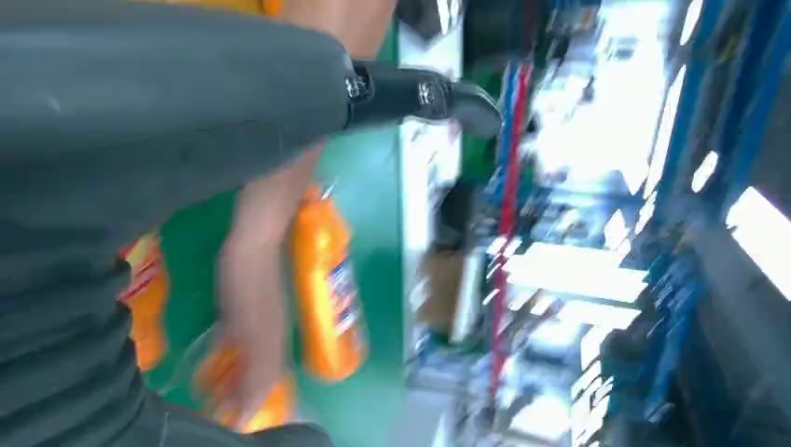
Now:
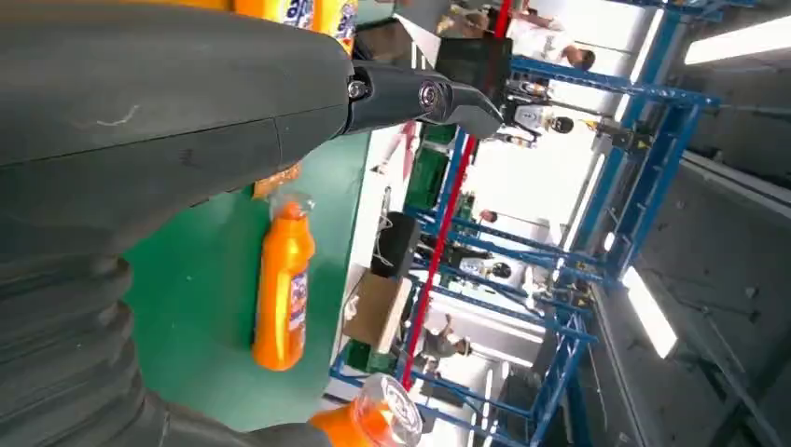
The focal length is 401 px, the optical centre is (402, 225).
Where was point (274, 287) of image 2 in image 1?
[309, 288]
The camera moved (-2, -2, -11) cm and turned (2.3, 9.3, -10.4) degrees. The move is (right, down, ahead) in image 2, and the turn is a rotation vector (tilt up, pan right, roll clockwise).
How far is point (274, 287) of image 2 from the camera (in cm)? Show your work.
Match in image 1: (309, 288)
Lens distortion: small
Corrected for the turn = (309, 288) rotated by (-2.3, -9.3, 10.4) degrees = (224, 283)
Parallax in x = 224 - 274 = -50 px
Pixels from centre = 224 - 402 = -178 px
Depth = (focal length * move right - pixels from centre * move ahead) / parallax = (401 * (-2) - (-178) * (-11)) / (-50) = (-802 - 1958) / (-50) = -2760 / (-50) = 55.2 cm
